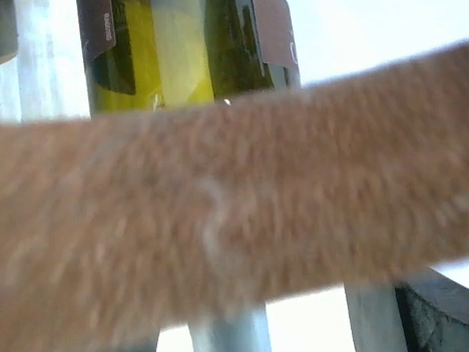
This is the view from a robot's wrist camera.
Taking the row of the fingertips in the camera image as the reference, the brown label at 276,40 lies above it.
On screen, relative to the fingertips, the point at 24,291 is lower.
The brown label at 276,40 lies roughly 0.073m from the fingertips.
